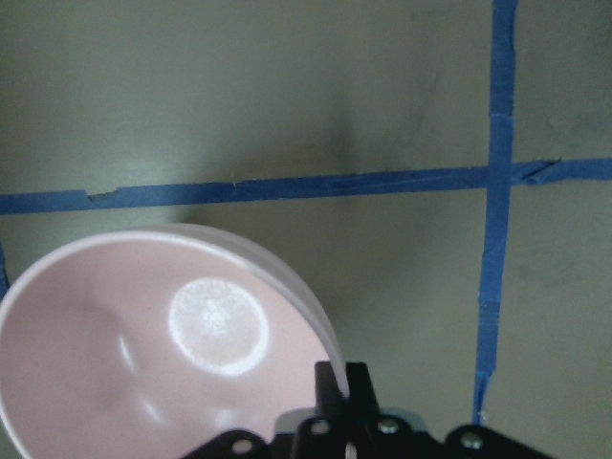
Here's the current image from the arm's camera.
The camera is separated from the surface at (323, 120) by 19.3 cm.
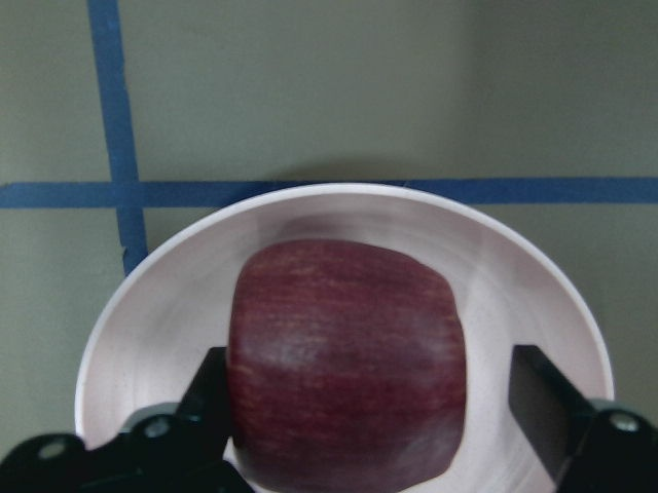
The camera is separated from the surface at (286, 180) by 17.5 cm.
